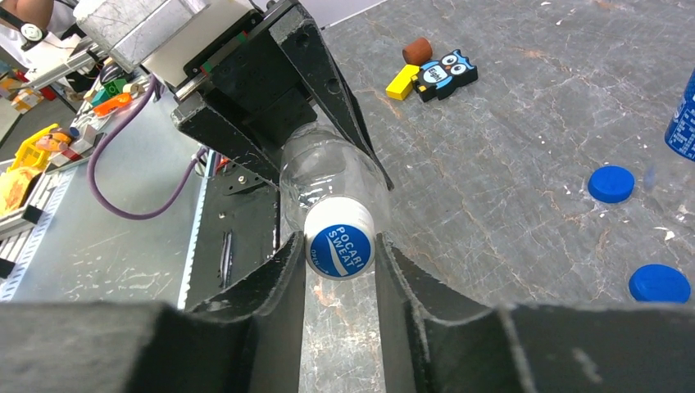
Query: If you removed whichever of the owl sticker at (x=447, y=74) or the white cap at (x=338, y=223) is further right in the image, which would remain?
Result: the white cap
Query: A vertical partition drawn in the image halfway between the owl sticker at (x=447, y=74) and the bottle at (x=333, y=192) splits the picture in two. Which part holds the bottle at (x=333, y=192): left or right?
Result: left
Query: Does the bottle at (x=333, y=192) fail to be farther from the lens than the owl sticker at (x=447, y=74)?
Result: yes
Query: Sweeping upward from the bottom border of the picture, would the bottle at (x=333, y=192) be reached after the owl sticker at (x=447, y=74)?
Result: no
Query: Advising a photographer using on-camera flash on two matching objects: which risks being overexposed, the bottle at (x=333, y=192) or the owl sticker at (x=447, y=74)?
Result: the bottle
